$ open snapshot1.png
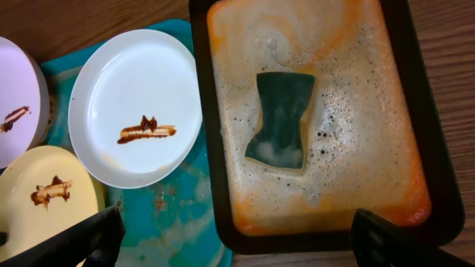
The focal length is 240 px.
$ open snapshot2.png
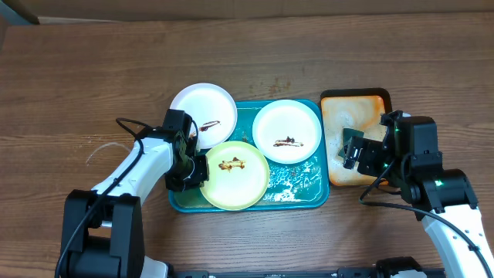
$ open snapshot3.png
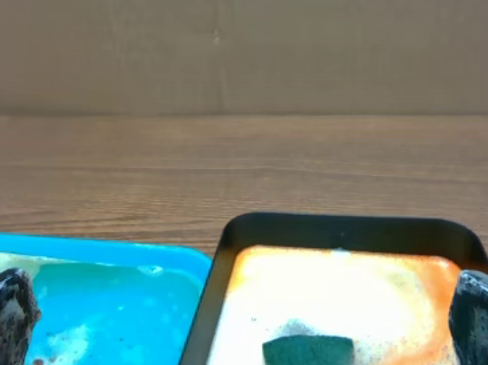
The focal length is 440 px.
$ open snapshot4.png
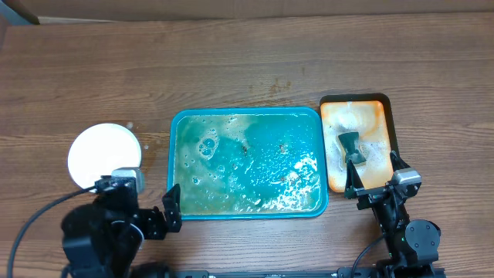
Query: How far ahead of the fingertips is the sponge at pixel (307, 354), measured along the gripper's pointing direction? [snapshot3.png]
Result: 101 millimetres
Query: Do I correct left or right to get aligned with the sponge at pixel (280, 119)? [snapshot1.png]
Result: right
